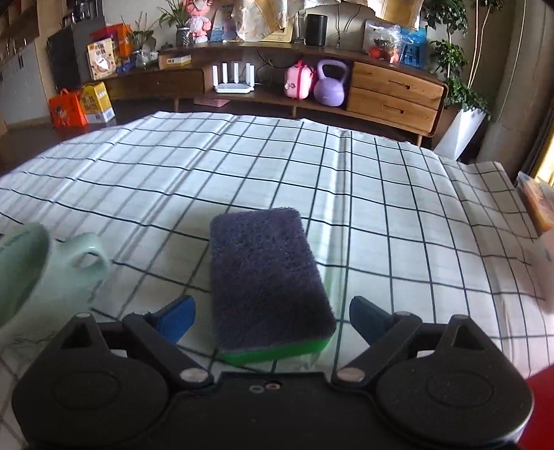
1. So how far away from us is the tablecloth near (x=385, y=214) in this picture?
~0.249 m.
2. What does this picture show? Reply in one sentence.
A dark, fuzzy block with a green bottom edge sits on a white checked cloth in front of a black gripper, with a light green mug to the left and a wooden cabinet holding various items in the background.
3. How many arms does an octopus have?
An octopus has eight arms.
4. What distance separates the surface at (x=470, y=335) from the camera?
~0.066 m.
5. Could you estimate how far the surface at (x=396, y=76) is from the camera?
~1.086 m.
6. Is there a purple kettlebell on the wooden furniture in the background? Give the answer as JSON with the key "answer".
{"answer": "yes"}
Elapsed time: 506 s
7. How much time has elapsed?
506 seconds
